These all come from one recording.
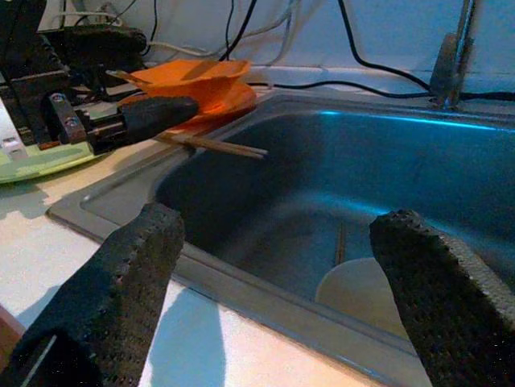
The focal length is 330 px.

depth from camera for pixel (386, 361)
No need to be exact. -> 15 centimeters
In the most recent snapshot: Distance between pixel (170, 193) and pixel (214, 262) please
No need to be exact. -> 15 centimeters
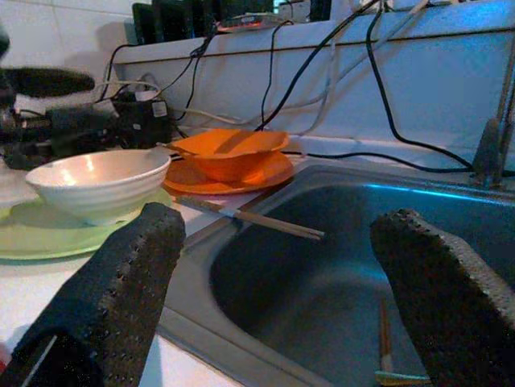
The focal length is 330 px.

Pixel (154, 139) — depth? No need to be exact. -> 77 centimeters
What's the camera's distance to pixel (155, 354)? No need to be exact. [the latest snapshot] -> 21 centimeters
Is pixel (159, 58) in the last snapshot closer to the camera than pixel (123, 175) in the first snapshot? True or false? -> False
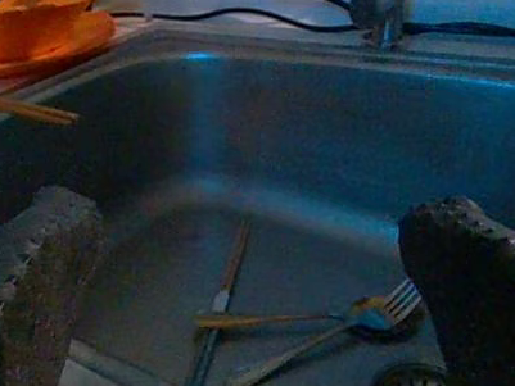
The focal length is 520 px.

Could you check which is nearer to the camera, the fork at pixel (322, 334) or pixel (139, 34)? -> The fork at pixel (322, 334)
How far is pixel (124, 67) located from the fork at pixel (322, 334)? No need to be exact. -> 31 centimeters
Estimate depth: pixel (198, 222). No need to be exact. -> 55 centimeters
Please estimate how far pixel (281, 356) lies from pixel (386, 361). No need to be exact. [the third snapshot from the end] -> 5 centimeters
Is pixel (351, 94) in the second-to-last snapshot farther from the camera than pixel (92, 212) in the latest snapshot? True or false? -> True
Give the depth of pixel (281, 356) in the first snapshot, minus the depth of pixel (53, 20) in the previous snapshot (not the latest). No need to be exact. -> -62 centimeters
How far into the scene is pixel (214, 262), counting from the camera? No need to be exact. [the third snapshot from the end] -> 21 centimeters
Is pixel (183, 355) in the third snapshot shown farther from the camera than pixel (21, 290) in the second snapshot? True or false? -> True
